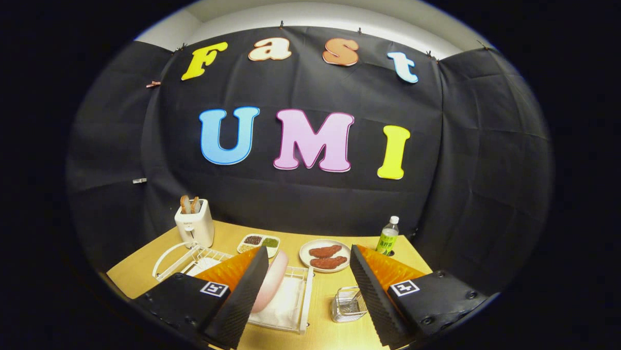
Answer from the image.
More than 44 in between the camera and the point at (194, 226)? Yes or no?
No

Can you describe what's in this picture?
My two gripper fingers reach over a wooden table holding a plate of brown food, a bottle, a white container and other items, in front of a black backdrop with colourful letters spelling 'Fast UMI'.

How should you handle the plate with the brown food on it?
Grip it by the rim and keep it level so the food doesn't slide off.

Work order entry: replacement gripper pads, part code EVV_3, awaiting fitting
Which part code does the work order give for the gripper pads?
EVV_3

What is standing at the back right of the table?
A bottle with a green label

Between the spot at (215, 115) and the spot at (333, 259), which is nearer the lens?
spot at (333, 259)

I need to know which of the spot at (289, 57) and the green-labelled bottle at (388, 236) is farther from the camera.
spot at (289, 57)

